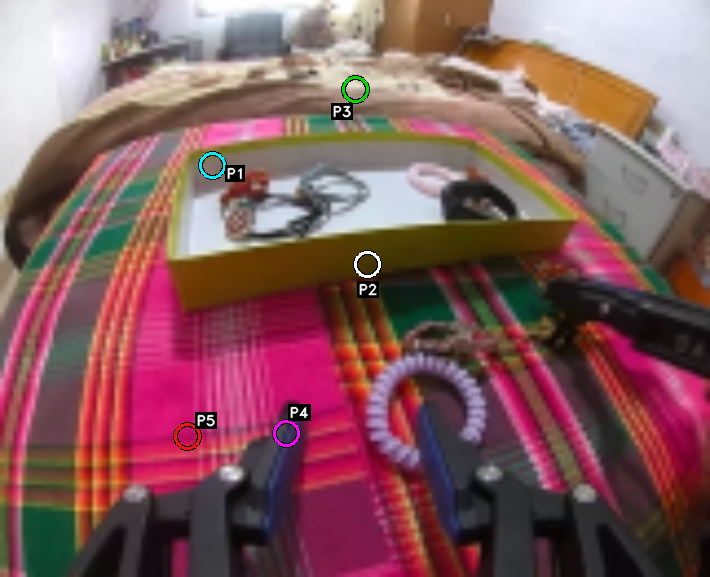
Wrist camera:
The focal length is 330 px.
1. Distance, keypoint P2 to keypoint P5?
I'd say 12.1 centimetres.
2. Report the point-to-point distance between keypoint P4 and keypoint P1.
Around 22.8 centimetres, point to point.
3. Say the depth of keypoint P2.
Somewhere near 17.6 centimetres.
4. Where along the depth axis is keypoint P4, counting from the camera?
About 9.5 centimetres from the camera.
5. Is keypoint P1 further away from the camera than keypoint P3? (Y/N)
N
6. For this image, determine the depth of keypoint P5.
Depth: 11.0 centimetres.
